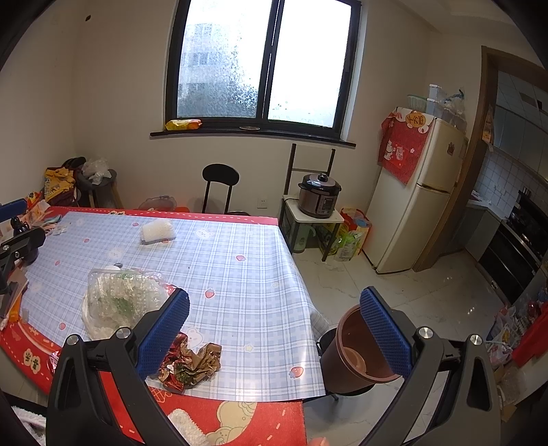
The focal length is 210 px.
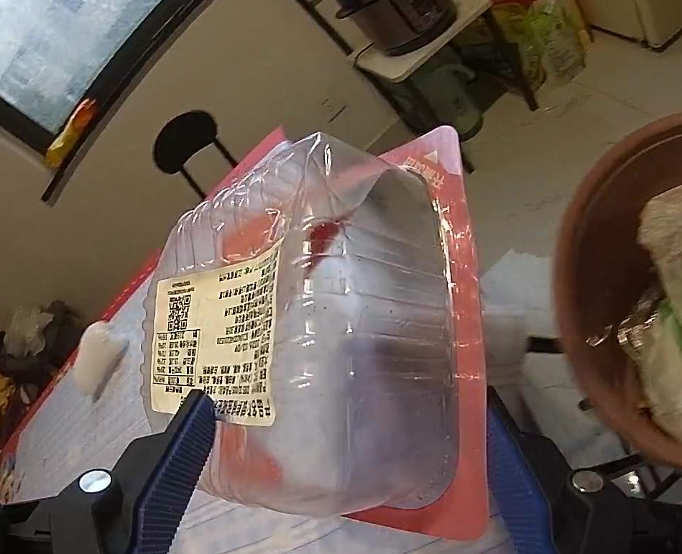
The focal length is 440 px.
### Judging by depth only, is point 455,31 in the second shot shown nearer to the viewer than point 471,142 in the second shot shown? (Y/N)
Y

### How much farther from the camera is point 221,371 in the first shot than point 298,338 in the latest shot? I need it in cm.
25

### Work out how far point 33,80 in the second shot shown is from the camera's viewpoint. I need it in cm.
113

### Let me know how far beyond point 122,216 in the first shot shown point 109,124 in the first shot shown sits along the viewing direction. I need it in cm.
34

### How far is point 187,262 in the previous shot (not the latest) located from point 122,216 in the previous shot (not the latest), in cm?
43

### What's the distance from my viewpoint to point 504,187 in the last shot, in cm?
123

